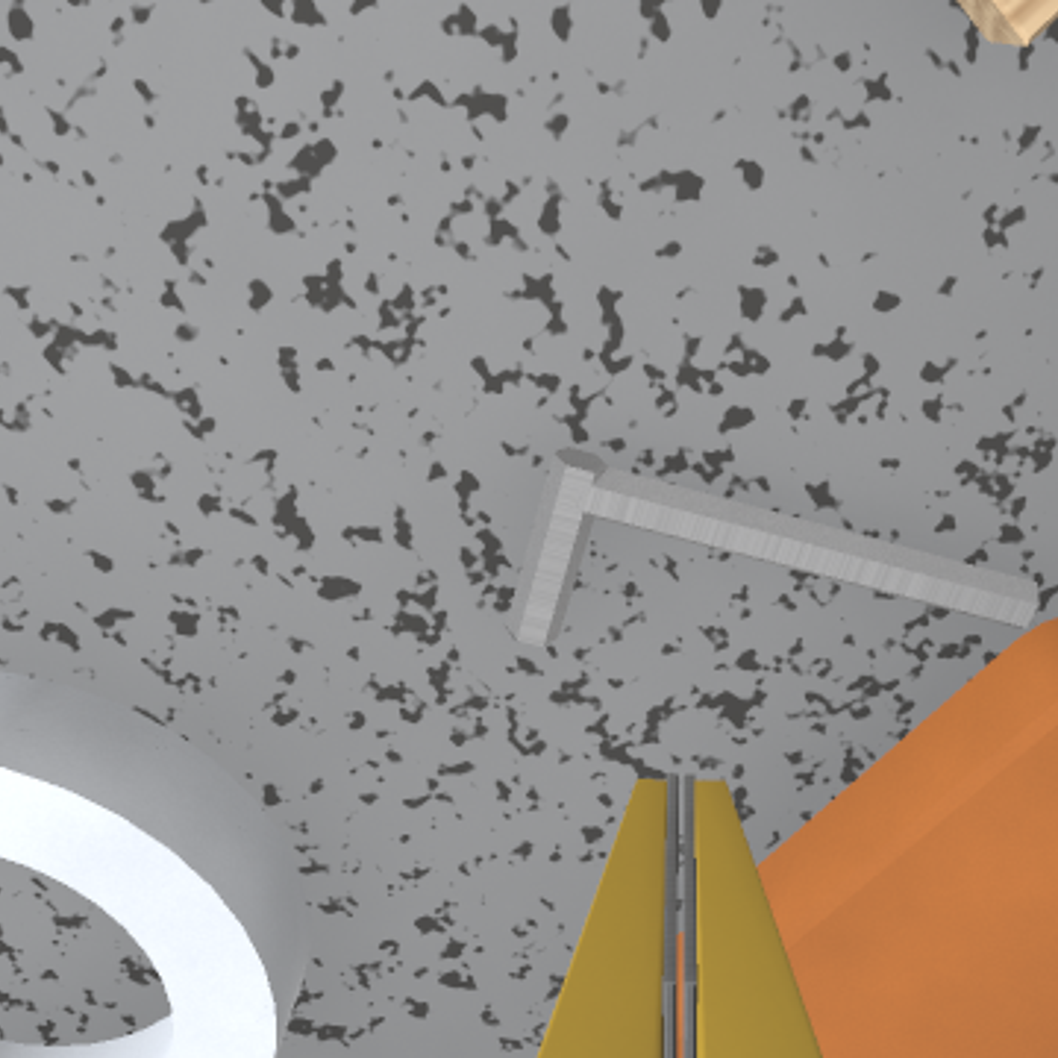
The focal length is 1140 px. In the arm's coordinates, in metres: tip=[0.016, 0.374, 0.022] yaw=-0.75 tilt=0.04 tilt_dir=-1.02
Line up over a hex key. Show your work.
Hex key: pixel (739, 530)
Going straight down, the gripper lands at: (670, 630)
Error right in the picture: about 0.011 m
Error up in the picture: about 0.024 m
Picture right, in the arm's axes = (cos(yaw), sin(yaw)) = (cos(-0.75), sin(-0.75)) = (0.732, -0.682)
Picture up, in the arm's axes = (-sin(yaw), cos(yaw)) = (0.682, 0.732)
Move = error right * picture right + error up * picture up = 0.011 * (0.732, -0.682) + 0.024 * (0.682, 0.732) = (0.024, 0.010) m
Target = tip + move = (0.016, 0.374) + (0.024, 0.010) = (0.040, 0.384) m
Length of the move = sqrt(0.024^2 + 0.010^2) = 0.026 m
Already lined up (within 0.02 m)? 0.026 >= 0.02, so no
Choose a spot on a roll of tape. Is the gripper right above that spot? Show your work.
Roll of tape: pixel (36, 806)
Going straight down, the gripper lands at: (670, 630)
Error right in the picture: about -0.105 m
Error up in the picture: about -0.018 m
Picture right, in the arm's axes = (cos(yaw), sin(yaw)) = (cos(-0.75), sin(-0.75)) = (0.732, -0.682)
Picture up, in the arm's axes = (-sin(yaw), cos(yaw)) = (0.682, 0.732)
Move = error right * picture right + error up * picture up = -0.105 * (0.732, -0.682) + (-0.018) * (0.682, 0.732) = (-0.089, 0.058) m
Target = tip + move = (0.016, 0.374) + (-0.089, 0.058) = (-0.073, 0.432) m
Length of the move = sqrt((-0.089)^2 + 0.058^2) = 0.106 m
Lined up (within 0.02 m)? 0.106 >= 0.02, so no
